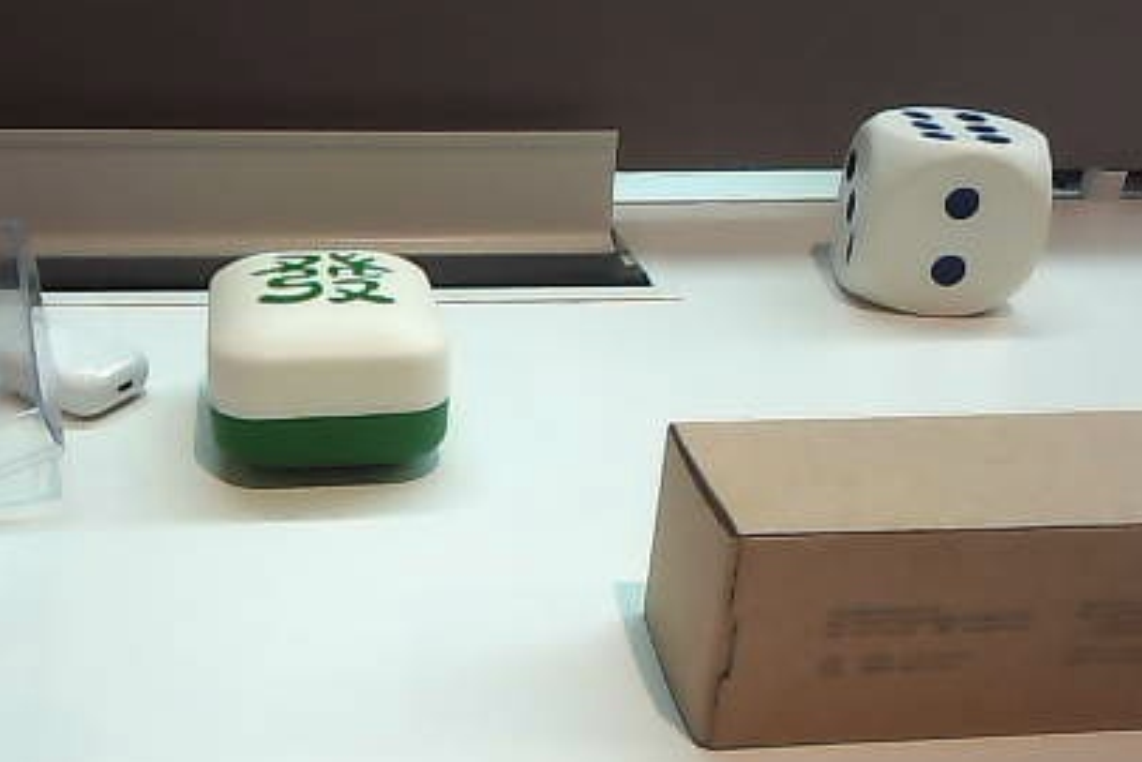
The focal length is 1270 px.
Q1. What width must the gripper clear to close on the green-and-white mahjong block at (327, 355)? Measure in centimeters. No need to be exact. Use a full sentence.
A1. To grasp the green-and-white mahjong block at (327, 355), the gripper must open about 8 centimeters.

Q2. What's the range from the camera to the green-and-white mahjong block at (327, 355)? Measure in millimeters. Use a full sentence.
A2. Along the camera's viewing axis, the green-and-white mahjong block at (327, 355) is 434 millimeters out.

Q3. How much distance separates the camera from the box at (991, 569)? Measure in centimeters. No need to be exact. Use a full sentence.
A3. Relative to the camera, the box at (991, 569) sits at a depth of 33 centimeters.

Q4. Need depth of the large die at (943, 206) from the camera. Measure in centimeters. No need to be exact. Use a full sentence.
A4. The large die at (943, 206) has a depth from the camera of 59 centimeters.

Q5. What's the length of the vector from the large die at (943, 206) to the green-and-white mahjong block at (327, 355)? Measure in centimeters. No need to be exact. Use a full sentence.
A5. Taking depth into account, the large die at (943, 206) and the green-and-white mahjong block at (327, 355) are 32 centimeters apart.

